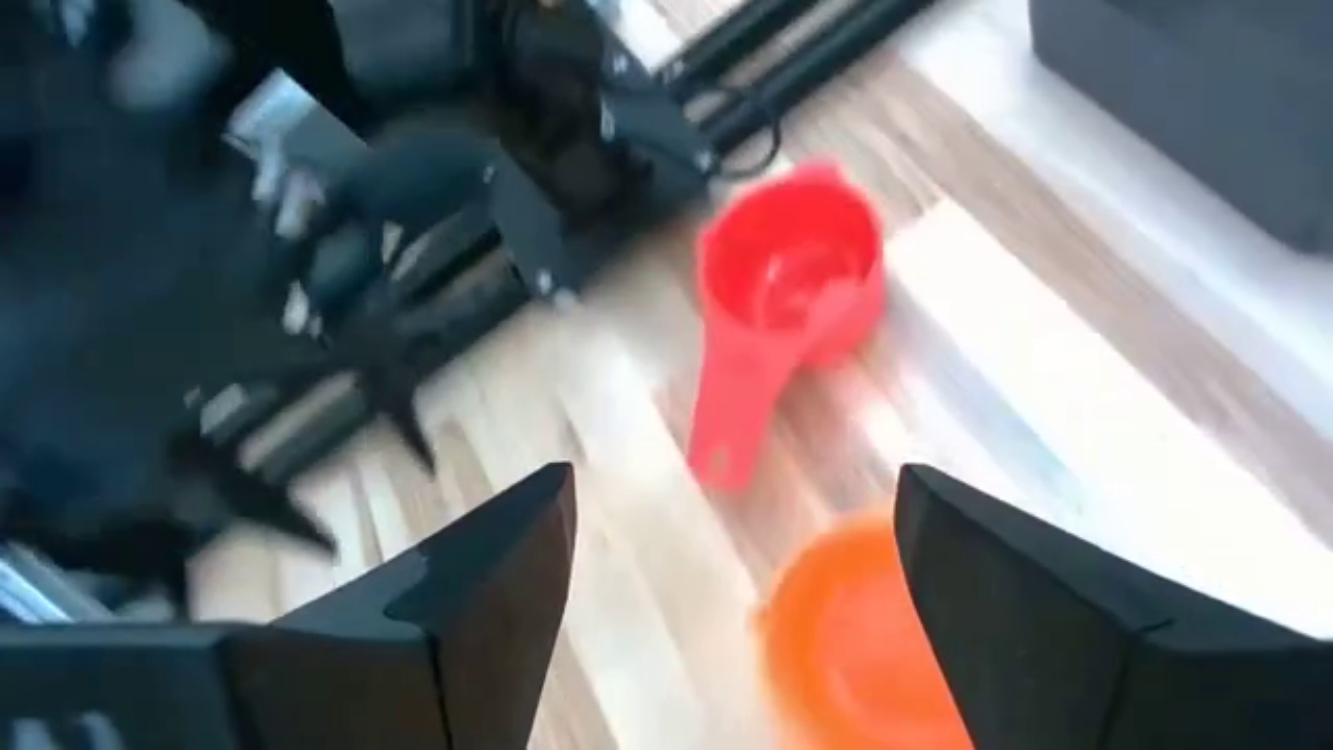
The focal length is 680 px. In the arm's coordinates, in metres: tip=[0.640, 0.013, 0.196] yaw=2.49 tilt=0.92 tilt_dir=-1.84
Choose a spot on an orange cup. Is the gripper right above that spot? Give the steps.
Orange cup: pixel (854, 623)
Spot straight below the gripper: (902, 624)
Gap right in the picture ≈ -0.018 m
Gap up in the picture ≈ 0.001 m
Picture right, in the arm's axes = (cos(yaw), sin(yaw)) = (cos(2.49), sin(2.49)) = (-0.795, 0.606)
Picture up, in the arm's axes = (-sin(yaw), cos(yaw)) = (-0.606, -0.795)
Move = gap right · picture right + gap up · picture up = -0.018 · (-0.795, 0.606) + 0.001 · (-0.606, -0.795) = (0.014, -0.012) m
New position = tip + move = (0.640, 0.013) + (0.014, -0.012) = (0.654, 0.001) m
Length of the move = √(0.014² + (-0.012)²) = 0.018 m
Lined up (within 0.02 m)? 0.018 < 0.02, so yes
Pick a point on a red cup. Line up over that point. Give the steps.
Red cup: pixel (788, 263)
Spot straight below the gripper: (902, 624)
Gap right in the picture ≈ -0.029 m
Gap up in the picture ≈ 0.169 m
Picture right, in the arm's axes = (cos(yaw), sin(yaw)) = (cos(2.49), sin(2.49)) = (-0.795, 0.606)
Picture up, in the arm's axes = (-sin(yaw), cos(yaw)) = (-0.606, -0.795)
Move = gap right · picture right + gap up · picture up = -0.029 · (-0.795, 0.606) + 0.169 · (-0.606, -0.795) = (-0.079, -0.152) m
New position = tip + move = (0.640, 0.013) + (-0.079, -0.152) = (0.561, -0.139) m
Length of the move = √((-0.079)² + (-0.152)²) = 0.171 m
Lined up before the move (within 0.02 m)? 0.171 ≥ 0.02, so no
